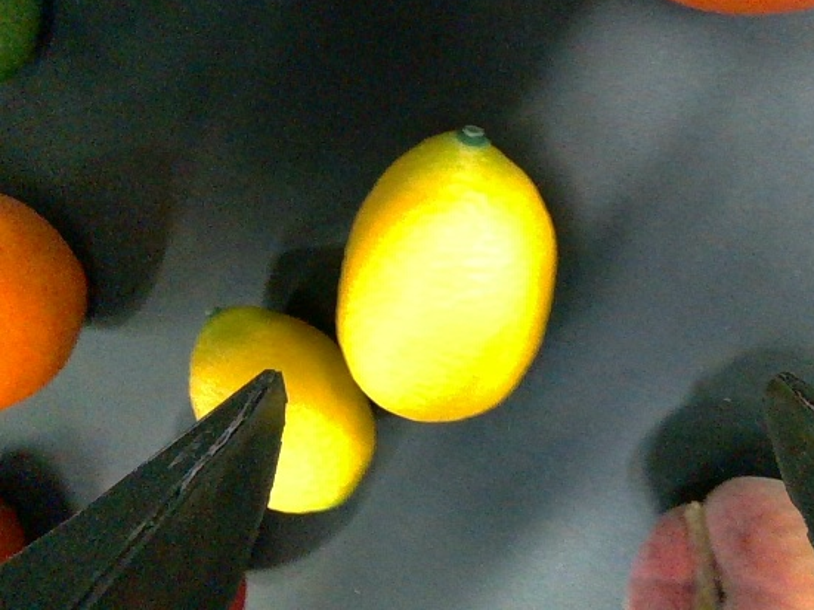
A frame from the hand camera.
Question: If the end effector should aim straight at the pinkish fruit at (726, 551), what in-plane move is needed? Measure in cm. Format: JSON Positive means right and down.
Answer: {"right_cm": 6.4, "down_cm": 8.4}

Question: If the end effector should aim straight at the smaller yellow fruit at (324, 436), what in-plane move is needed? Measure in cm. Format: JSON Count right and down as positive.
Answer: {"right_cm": -5.8, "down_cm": 7.8}

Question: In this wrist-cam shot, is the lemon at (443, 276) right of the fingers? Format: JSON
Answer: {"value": false}

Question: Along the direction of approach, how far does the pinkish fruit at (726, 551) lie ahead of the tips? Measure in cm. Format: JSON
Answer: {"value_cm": 2.7}

